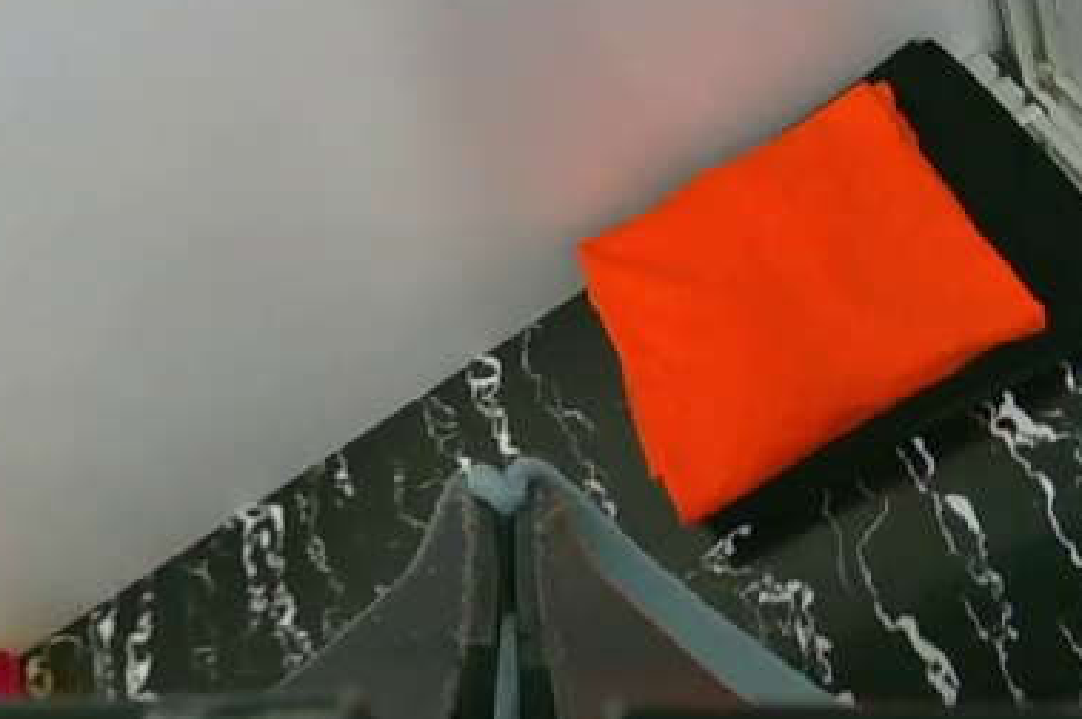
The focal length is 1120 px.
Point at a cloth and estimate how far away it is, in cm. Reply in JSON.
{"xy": [815, 281], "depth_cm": 65.6}
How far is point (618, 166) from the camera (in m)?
0.731
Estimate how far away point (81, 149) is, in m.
0.590
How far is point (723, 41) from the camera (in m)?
0.680
